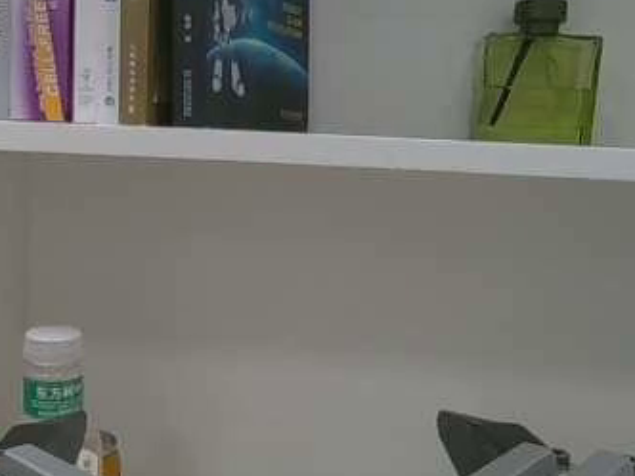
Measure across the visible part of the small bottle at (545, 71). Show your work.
True span ≈ 9.0 cm
Edges: (479, 65), (597, 76)
Span in the image = sqrt((597 - 479)^2 + (76 - 65)^2) = 119 px
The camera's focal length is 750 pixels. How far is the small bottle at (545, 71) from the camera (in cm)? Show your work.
Distance from the camera = focal length * true span / span in the image = 750 * 9.0 / 119 = 56.7 cm
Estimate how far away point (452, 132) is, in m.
0.491
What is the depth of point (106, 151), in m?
0.439
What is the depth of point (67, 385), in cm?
48.7
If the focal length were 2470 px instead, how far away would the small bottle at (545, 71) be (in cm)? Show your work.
Distance from the camera = focal length * true span / span in the image = 2470 * 9.0 / 119 = 186.8 cm
